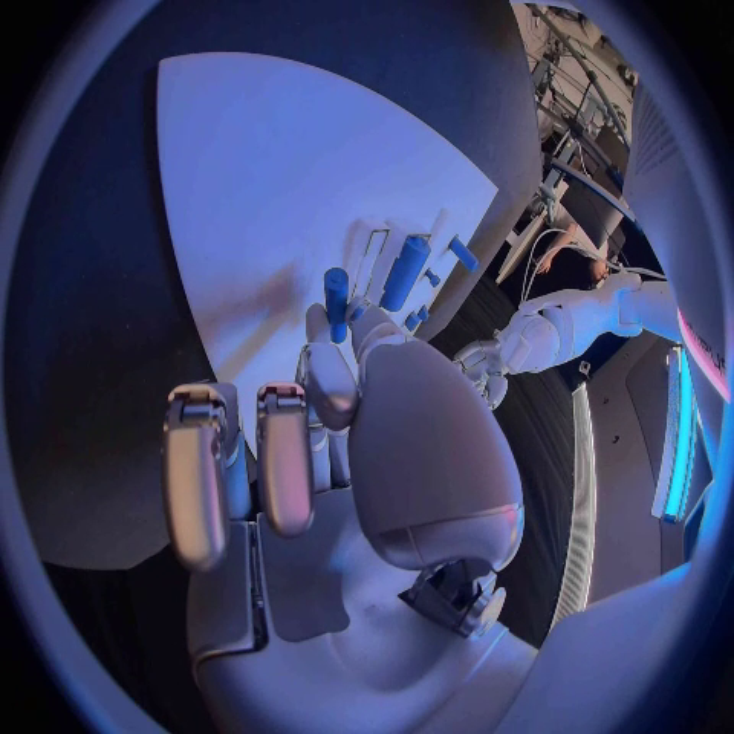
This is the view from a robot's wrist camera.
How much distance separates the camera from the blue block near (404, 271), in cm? About 16 centimetres.
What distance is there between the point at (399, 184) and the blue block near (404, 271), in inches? Straight line: 2 inches.
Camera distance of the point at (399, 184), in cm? Roughly 13 centimetres from the viewpoint.
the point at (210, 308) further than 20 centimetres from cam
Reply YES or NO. NO
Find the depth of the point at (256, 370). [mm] I'd say 155 millimetres.
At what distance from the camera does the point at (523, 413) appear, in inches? About 49 inches from the camera.
